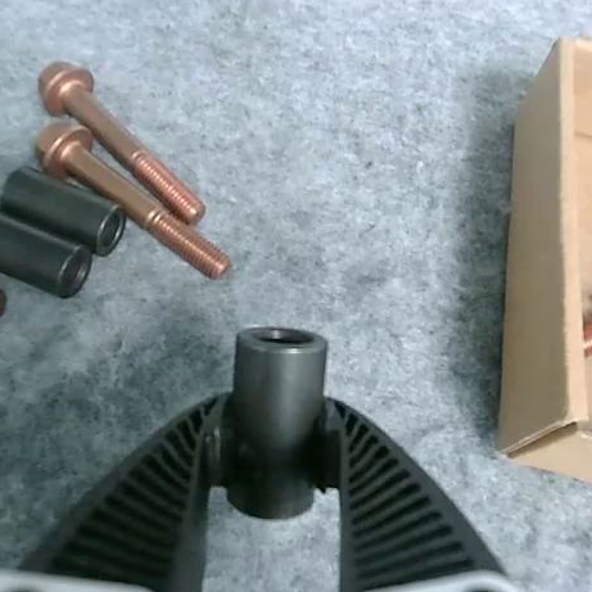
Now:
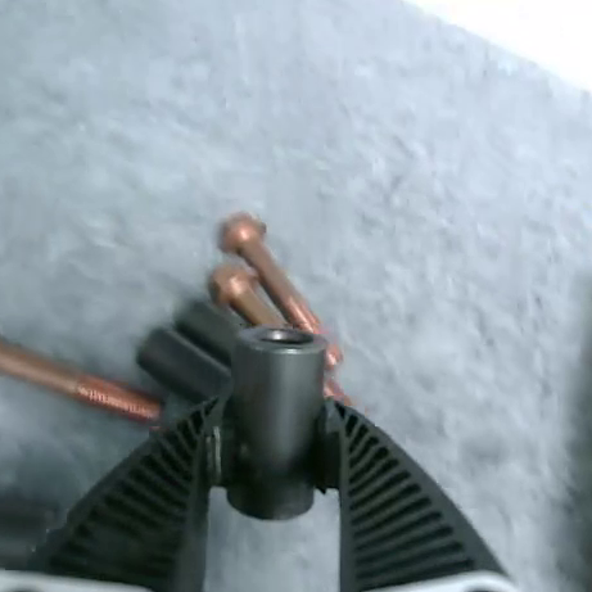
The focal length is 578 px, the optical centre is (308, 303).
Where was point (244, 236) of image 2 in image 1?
[69, 90]
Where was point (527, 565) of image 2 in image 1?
[419, 378]
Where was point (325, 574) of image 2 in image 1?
hidden
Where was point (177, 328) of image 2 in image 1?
[2, 207]
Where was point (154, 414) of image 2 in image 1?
out of view
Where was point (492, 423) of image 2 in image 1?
[376, 247]
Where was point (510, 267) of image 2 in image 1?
[385, 79]
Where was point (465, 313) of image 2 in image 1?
[339, 138]
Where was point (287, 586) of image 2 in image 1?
hidden
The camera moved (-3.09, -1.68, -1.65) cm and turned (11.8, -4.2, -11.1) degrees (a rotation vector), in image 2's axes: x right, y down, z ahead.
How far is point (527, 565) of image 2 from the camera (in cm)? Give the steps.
In image 1: (419, 378)
Lens distortion: small
Without the rotation = (419, 378) rotated by (-11.8, 4.2, 11.1) degrees = (441, 532)
Disparity in x = 441 - 527 = -86 px
Pixels from centre = 441 - 308 = 133 px
Depth = (focal length * move right - pixels from centre * move ahead) / disparity = (578 * (-3.09) - 133 * (-1.65)) / (-86) = (-1786.02 - (-219.45)) / (-86) = -1566.57 / (-86) = 18.2 cm
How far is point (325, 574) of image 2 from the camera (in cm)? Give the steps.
In image 1: hidden, so can't triangulate
Depth by eye ≈ 17.2 cm
